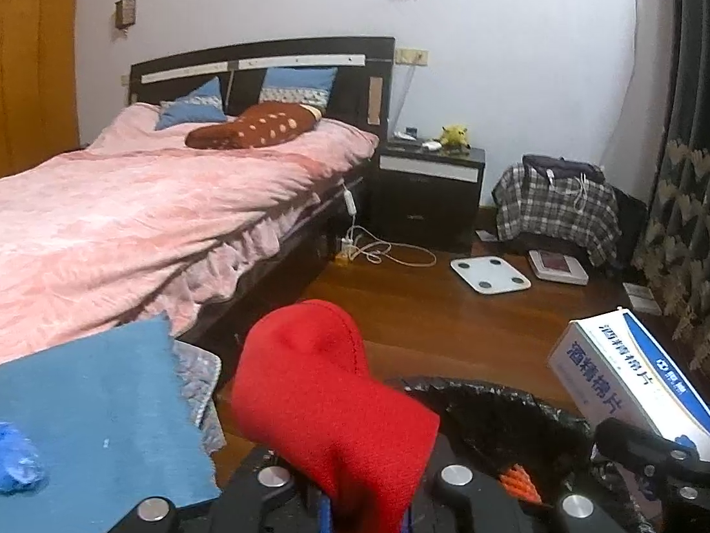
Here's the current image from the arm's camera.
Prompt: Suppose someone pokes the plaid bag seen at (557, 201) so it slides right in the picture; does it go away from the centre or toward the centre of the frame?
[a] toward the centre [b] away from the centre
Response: [b]

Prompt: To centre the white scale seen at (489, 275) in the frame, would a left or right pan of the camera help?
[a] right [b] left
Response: [a]

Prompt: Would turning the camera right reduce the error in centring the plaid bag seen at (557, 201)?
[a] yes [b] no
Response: [a]

